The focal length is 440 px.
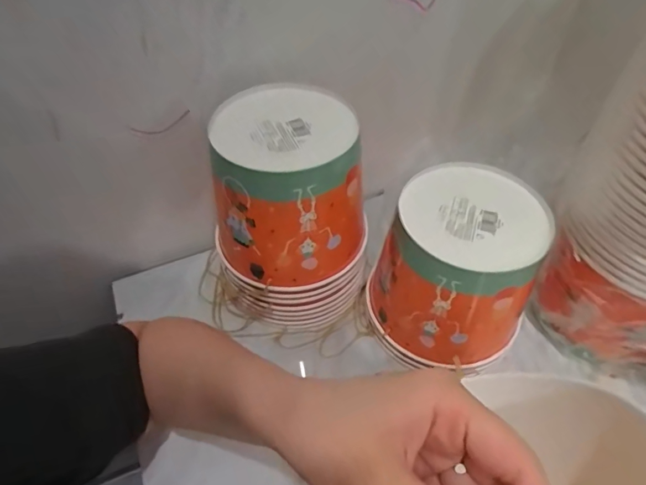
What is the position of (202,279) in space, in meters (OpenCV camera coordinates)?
(-0.147, 0.045, 0.531)

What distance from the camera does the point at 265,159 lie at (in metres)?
0.371

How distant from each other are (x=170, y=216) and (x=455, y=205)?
33.5 centimetres

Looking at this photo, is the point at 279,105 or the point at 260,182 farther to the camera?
the point at 279,105

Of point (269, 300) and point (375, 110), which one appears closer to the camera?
point (269, 300)

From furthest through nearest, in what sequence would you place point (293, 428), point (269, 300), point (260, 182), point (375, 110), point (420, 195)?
point (375, 110), point (269, 300), point (420, 195), point (260, 182), point (293, 428)

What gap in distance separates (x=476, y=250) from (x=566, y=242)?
8.6 centimetres

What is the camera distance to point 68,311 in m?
0.552

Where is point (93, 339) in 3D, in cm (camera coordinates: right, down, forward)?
(-18.7, 7.9, 35.6)

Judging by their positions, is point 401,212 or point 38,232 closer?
point 401,212

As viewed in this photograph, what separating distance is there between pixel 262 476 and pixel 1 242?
0.380 m

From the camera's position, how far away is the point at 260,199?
0.357 meters

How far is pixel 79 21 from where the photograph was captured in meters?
0.289

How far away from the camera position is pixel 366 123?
534mm

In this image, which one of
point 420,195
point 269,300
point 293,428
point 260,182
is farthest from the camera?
point 269,300

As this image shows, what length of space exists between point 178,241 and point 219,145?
0.224 metres

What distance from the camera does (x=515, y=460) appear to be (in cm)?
17.6

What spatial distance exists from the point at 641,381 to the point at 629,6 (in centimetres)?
40.7

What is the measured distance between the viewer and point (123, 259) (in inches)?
21.28

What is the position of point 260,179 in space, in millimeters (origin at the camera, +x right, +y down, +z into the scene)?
(-49, -50, 343)

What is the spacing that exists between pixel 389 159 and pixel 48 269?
443mm

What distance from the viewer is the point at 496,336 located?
395 millimetres

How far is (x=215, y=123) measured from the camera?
0.388 metres
